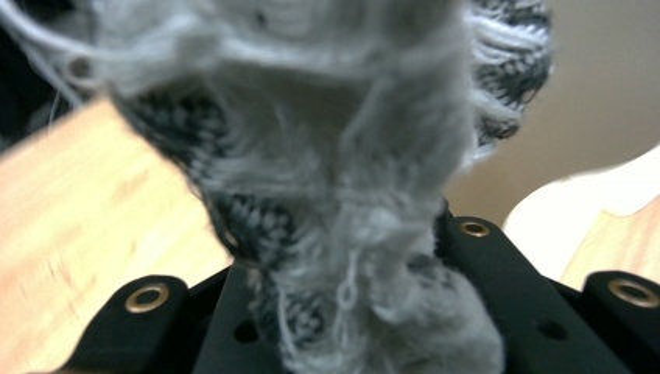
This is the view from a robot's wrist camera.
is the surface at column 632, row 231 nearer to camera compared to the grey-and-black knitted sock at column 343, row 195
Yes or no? no
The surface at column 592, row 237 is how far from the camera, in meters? 0.199 m
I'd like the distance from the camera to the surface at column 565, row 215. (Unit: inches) 8.3 in
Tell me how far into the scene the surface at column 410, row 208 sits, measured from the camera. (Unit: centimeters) 5.1 cm
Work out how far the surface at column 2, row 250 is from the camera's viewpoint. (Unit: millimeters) 276 mm
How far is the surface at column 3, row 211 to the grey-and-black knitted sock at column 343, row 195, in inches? 15.6 in
